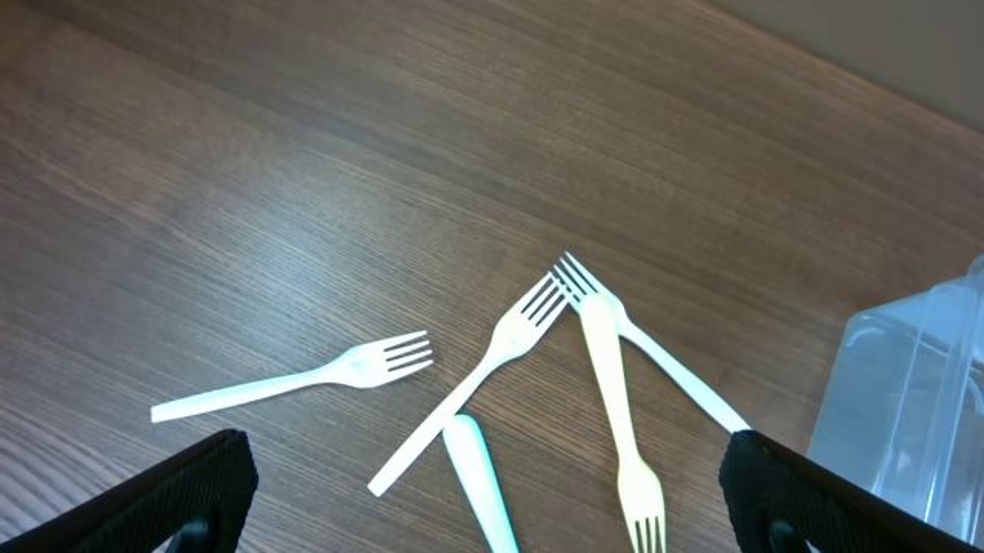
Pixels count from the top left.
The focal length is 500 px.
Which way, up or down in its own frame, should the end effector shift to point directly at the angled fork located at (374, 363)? down
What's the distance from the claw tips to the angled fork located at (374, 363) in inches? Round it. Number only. 9
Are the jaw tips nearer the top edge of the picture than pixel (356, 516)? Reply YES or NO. YES
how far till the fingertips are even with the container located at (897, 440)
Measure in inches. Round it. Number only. 5
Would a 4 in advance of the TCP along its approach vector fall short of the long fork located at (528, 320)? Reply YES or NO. YES
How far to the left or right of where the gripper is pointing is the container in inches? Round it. right: 8
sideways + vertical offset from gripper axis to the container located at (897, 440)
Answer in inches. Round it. right: 8 and down: 5
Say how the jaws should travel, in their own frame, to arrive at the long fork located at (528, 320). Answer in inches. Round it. right: 1, down: 4 and forward: 8
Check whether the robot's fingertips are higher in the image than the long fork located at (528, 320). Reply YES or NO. NO
